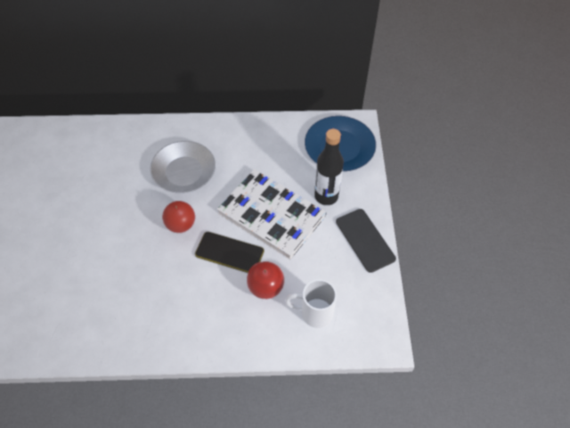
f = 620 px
* **the plate at x=351, y=143 z-depth:** 1.61 m
* **depth at the mug at x=317, y=299:** 1.37 m
* **the book at x=272, y=213 depth (from camera):** 1.47 m
